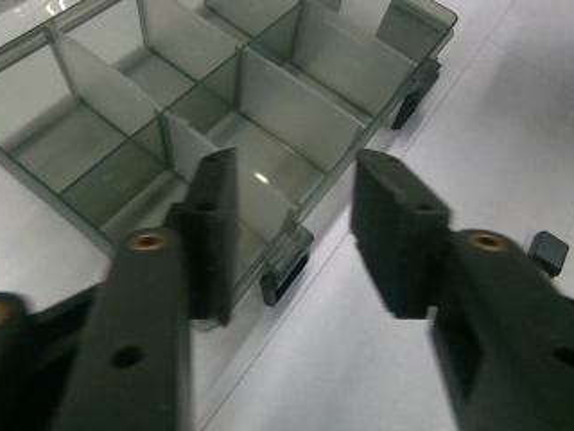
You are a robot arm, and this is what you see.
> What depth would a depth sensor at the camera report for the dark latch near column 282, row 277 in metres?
0.141 m
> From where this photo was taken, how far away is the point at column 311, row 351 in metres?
0.156 m
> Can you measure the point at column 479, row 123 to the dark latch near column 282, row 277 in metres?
0.163 m
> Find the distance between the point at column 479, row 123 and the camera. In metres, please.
0.230 m
